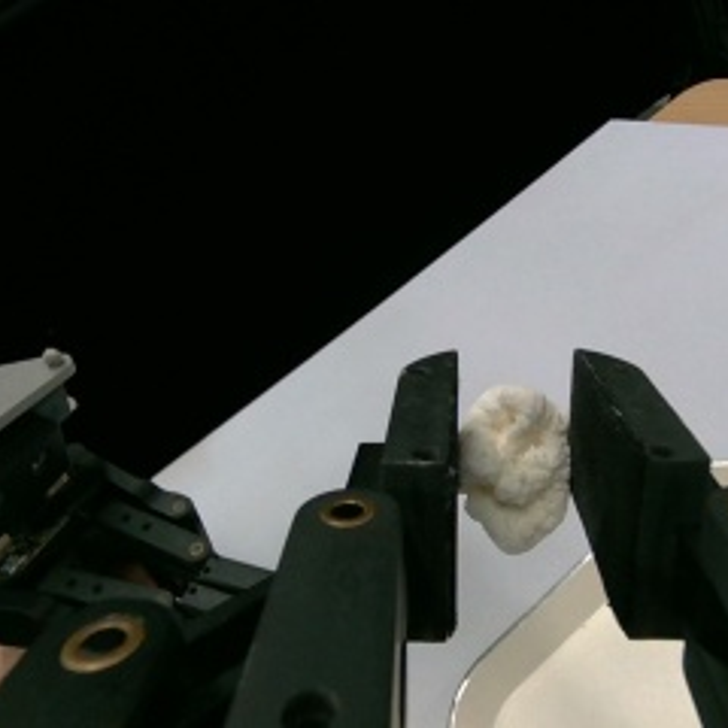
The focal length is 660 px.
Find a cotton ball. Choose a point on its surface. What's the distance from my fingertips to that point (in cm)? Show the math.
Where the fingertips would meet: at (511, 402), depth ≈ 11.2 cm
Cotton ball: at (511, 432), depth ≈ 9.3 cm
Forward = object depth − fingertip depth = 9.3 − 11.2 = -1.9 cm
Right of the fingertips ≈ -0.2 cm
Down from the fingertips ≈ 0.3 cm
Distance = √(forward² + right² + down²) = √((-1.9)² + (-0.2)² + 0.3²) = 1.9 cm
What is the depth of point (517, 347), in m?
0.403
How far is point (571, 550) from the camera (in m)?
0.275
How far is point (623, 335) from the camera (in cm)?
36.2
